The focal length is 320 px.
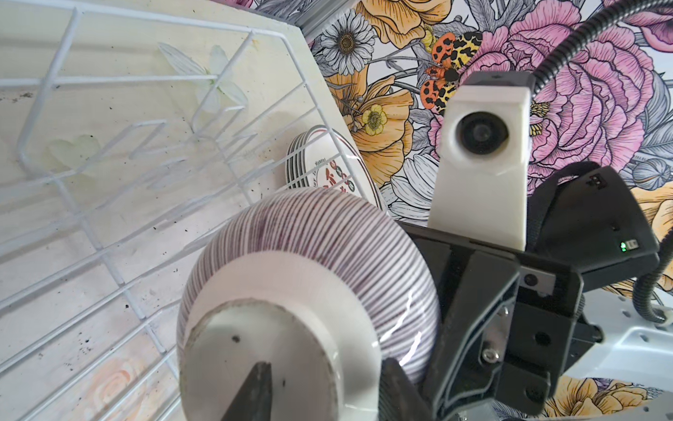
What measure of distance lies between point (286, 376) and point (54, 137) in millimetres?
248

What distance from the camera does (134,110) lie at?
28.1 centimetres

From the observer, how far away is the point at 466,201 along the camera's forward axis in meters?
0.165

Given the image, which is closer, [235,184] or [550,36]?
[235,184]

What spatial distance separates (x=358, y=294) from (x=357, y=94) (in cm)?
68.0

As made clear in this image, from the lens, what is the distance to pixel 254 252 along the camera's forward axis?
0.338ft

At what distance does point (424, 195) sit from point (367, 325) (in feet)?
2.193

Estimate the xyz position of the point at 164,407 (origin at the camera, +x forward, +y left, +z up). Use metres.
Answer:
(0.226, 0.120, -0.128)

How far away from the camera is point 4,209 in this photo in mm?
188

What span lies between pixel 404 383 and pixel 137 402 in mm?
211

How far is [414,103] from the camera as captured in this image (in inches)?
26.88

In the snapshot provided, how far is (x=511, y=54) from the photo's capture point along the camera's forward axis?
0.593 meters

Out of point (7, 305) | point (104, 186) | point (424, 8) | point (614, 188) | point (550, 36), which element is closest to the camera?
point (7, 305)

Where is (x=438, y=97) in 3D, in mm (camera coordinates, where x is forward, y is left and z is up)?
(662, -209, 220)

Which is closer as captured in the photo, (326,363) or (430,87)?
(326,363)

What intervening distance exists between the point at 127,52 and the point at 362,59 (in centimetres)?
50.2

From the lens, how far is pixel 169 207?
27.8 cm

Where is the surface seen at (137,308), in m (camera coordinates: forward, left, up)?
(0.229, 0.143, -0.065)

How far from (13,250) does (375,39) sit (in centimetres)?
66.5

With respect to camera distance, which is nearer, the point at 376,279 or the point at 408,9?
the point at 376,279

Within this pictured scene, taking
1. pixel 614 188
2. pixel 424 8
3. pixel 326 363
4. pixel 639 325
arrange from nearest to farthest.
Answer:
1. pixel 326 363
2. pixel 614 188
3. pixel 639 325
4. pixel 424 8

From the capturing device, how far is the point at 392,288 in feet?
0.346

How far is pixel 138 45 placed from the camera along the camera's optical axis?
308 mm
